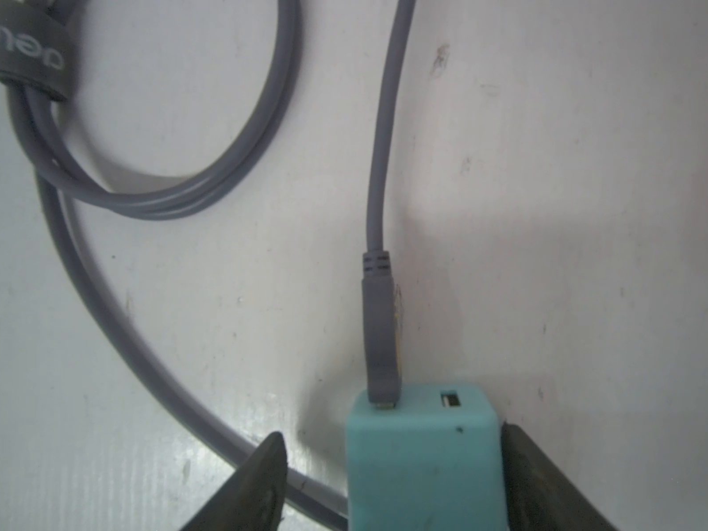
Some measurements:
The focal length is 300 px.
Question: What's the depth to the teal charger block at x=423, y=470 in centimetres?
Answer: 7.2

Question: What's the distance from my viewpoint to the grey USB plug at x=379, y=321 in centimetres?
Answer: 7.9

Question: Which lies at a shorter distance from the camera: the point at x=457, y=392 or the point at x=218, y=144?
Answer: point at x=457, y=392

